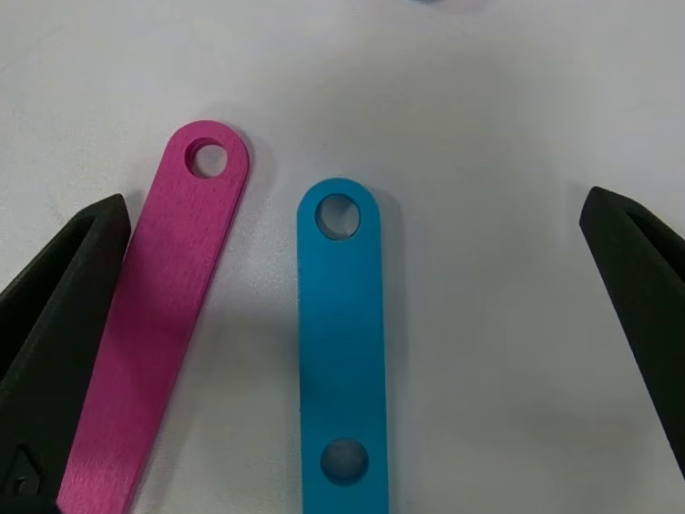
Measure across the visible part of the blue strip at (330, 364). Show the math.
Actual size ≈ 1.7 cm
Endpoints: (299, 365), (383, 363)
Apparent size = √((383 - 299)² + (365 - 363)²) = 84 px
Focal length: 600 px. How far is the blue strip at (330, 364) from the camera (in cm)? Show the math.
Distance from the camera = focal length × actual size / apparent size = 600 × 1.7 / 84 = 12.1 cm
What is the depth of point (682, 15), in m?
0.14
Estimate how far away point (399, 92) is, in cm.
13.7
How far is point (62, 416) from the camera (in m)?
0.09
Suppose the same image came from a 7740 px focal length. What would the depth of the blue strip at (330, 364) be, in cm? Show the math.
Distance from the camera = focal length × actual size / apparent size = 7740 × 1.7 / 84 = 156.6 cm
